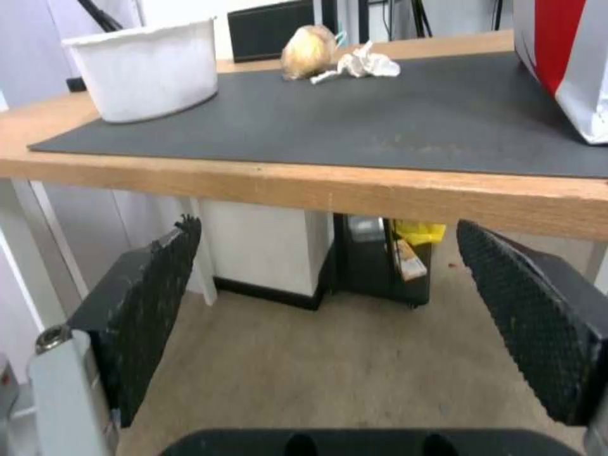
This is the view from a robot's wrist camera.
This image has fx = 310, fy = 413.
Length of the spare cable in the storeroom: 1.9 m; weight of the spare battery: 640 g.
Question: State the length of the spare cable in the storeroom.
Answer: The spare cable in the storeroom is 1.9 m long.

Question: Does the gap between the lens and the bowl near <149, 66> exceed 20 cm? Write 1 for yes and 0 for no.
Answer: 1

Question: What's the depth to the spot at <388, 139>?
Answer: It's roughly 28.1 cm from the lens.

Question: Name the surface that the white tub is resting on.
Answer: A dark grey mat on a table

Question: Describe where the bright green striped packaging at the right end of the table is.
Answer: The packaging at the right end of the table is red and white, not green striped, and it sits at the upper right edge of the picture.

Question: Now determine: the spot at <579, 126> or the spot at <207, 400>, which is farther from the camera?
Answer: The spot at <207, 400> is further away.

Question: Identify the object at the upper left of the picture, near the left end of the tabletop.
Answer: A white plastic tub

